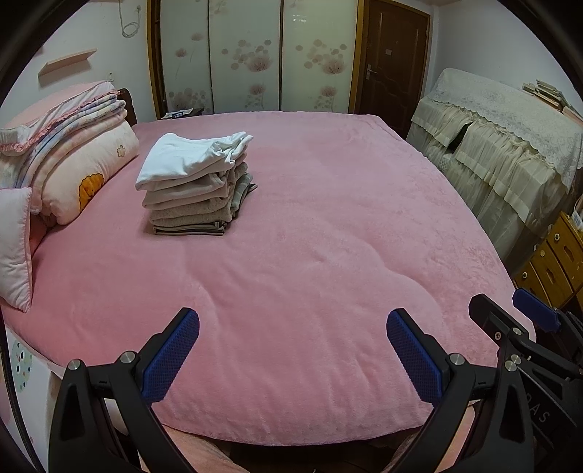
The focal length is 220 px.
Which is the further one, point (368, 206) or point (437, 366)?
point (368, 206)

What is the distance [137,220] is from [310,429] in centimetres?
70.1

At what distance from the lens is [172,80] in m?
1.682

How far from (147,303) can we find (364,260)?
1.589 ft

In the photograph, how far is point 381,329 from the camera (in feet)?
1.215

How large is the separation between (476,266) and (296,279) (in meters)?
0.504

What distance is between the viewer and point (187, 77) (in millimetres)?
1677

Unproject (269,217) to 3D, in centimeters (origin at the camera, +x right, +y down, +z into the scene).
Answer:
(-5.2, -7.8, 58.1)

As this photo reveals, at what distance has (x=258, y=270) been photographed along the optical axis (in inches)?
18.18

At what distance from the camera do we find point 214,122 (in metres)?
1.289

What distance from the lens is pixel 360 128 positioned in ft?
3.729

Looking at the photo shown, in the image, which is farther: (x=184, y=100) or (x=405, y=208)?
(x=184, y=100)

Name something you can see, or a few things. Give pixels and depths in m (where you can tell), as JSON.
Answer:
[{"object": "rolled pink quilts", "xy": [73, 164]}, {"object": "pink plush bed cover", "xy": [310, 255], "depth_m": 0.490}]

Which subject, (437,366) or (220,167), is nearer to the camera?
(437,366)

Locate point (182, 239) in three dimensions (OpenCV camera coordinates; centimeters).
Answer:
(-27.5, -1.9, 52.9)

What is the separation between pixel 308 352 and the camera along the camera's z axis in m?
0.344

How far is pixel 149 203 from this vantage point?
479 mm

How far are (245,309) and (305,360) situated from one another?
14.4 cm
